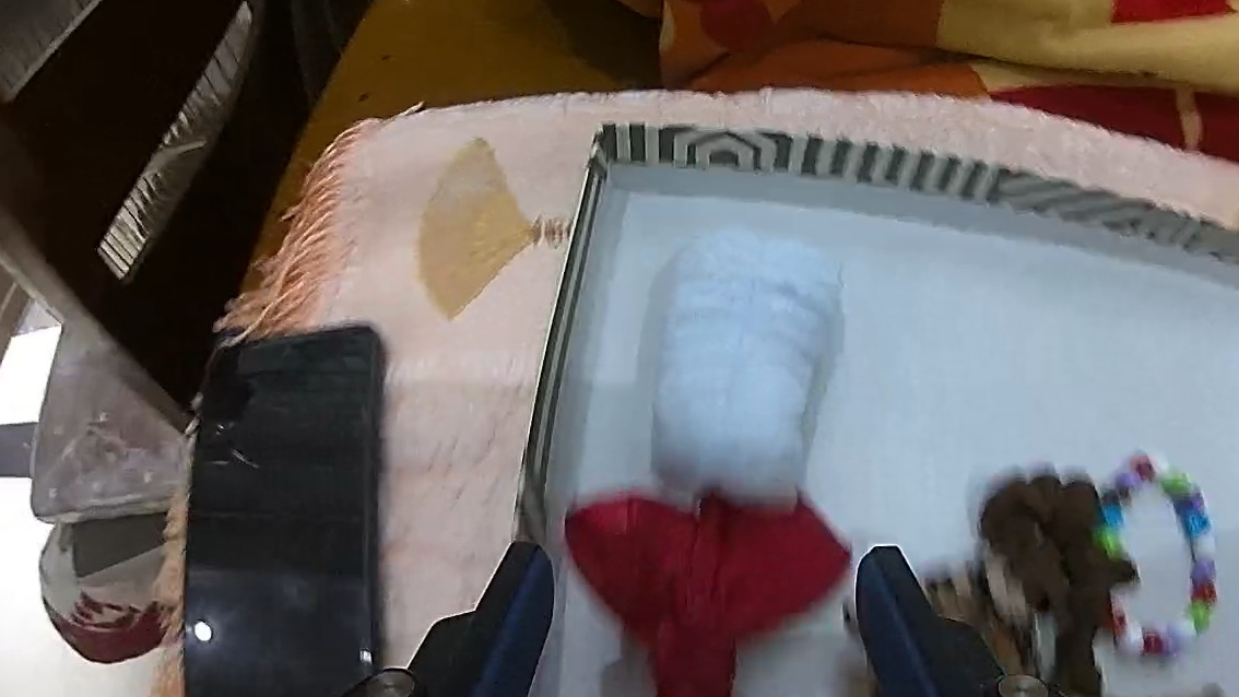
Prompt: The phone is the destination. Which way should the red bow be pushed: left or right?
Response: left

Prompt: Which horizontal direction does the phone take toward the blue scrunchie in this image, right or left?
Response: right

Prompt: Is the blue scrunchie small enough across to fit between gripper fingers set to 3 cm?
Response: no

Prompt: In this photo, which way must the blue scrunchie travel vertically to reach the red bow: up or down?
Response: down

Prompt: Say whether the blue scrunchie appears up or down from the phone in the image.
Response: up

